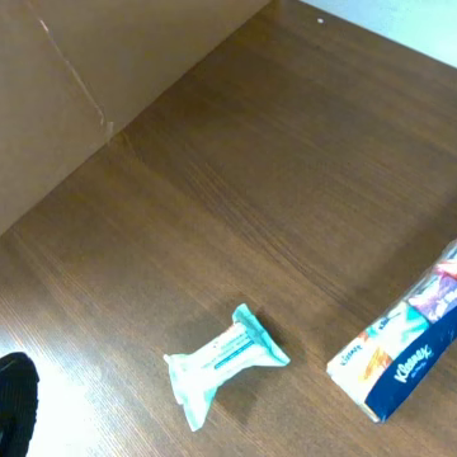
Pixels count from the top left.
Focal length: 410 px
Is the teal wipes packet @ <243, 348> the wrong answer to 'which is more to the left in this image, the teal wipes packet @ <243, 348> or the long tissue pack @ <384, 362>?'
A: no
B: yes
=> A
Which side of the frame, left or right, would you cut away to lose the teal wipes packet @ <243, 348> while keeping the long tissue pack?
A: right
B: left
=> B
